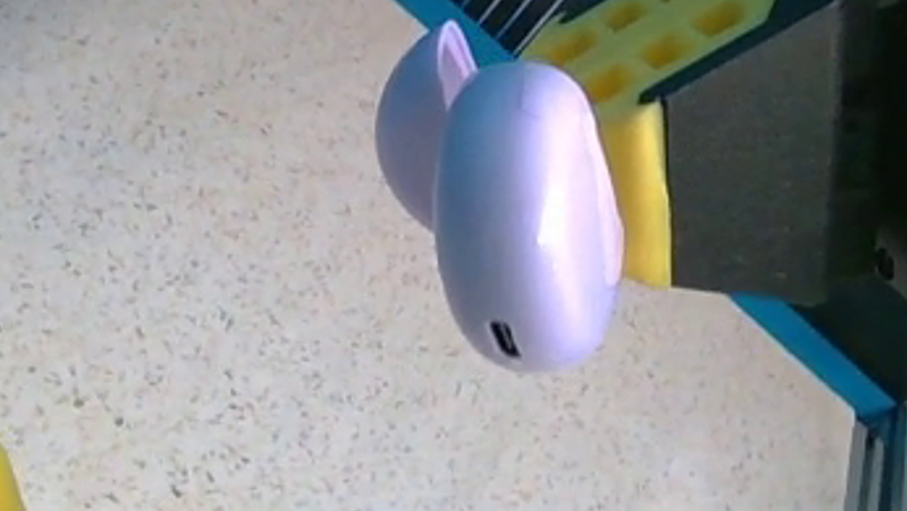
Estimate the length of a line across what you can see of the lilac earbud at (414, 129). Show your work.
Physical size ≈ 2.9 cm
Edge pixels: (396, 196), (445, 25)
Size in the image = √((445 - 396)² + (196 - 25)²) = 178 px
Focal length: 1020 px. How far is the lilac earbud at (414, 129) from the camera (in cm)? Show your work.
Distance from the camera = focal length · physical size / size in the image = 1020 · 2.9 / 178 = 16.6 cm
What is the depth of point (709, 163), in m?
0.170
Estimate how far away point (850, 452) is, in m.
0.692
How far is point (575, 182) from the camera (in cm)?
14.1
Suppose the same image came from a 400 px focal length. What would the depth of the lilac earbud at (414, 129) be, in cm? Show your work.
Distance from the camera = focal length · physical size / size in the image = 400 · 2.9 / 178 = 6.5 cm
